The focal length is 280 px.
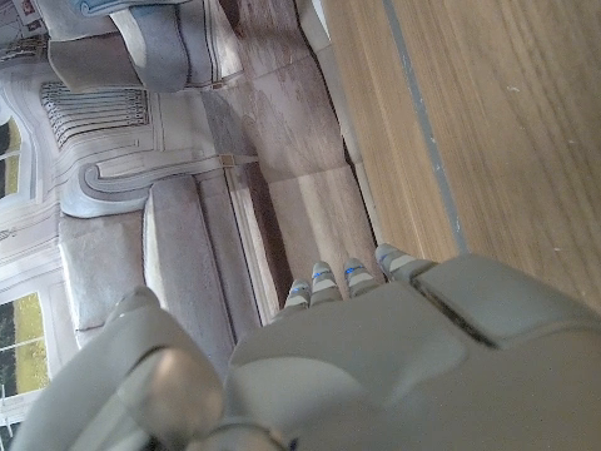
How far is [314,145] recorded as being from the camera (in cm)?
53.5

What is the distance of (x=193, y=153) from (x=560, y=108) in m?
0.47

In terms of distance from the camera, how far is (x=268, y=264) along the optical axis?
1.503 ft

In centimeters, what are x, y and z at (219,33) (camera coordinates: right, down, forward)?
(-16.7, -35.7, 56.6)

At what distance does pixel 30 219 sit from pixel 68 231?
109 millimetres

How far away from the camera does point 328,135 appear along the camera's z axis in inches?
21.40

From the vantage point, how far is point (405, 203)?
37.0 cm

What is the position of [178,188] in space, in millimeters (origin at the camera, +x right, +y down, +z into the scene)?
(-210, -58, 458)

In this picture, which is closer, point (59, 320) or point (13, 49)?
point (59, 320)

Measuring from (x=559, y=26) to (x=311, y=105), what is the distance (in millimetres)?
449

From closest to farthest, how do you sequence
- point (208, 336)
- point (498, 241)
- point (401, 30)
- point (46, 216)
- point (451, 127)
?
1. point (498, 241)
2. point (451, 127)
3. point (401, 30)
4. point (208, 336)
5. point (46, 216)

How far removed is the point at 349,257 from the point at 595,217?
1.184 ft

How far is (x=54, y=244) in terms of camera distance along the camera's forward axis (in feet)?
1.46

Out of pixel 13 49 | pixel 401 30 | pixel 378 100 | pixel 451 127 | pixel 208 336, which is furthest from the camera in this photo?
pixel 13 49

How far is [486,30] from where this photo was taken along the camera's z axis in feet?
0.57

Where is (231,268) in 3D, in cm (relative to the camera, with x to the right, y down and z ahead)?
(-11.7, 6.6, 44.7)

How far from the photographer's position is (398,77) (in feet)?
0.99

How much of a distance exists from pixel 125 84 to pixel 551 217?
671 mm

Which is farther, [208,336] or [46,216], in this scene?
[46,216]

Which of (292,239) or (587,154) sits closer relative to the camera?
(587,154)

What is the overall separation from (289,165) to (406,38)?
27.9cm

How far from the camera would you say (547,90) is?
14.5cm

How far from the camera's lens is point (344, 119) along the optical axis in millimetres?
546
